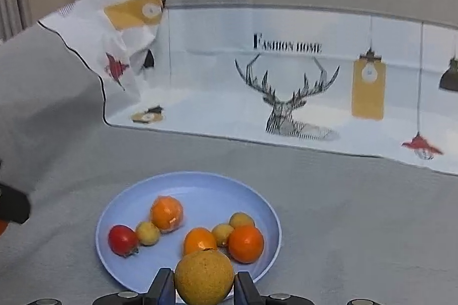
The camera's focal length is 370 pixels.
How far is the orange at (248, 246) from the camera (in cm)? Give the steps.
Actual size ≈ 3.6 cm
Edges: (233, 231), (258, 256)
Size in pixels = √((258 − 233)² + (256 − 231)²) = 35 px
Depth = focal length × actual size / size in pixels = 370 × 3.6 / 35 = 38.1 cm
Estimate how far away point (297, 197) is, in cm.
46.6
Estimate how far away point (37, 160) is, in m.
0.465
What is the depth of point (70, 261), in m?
0.377
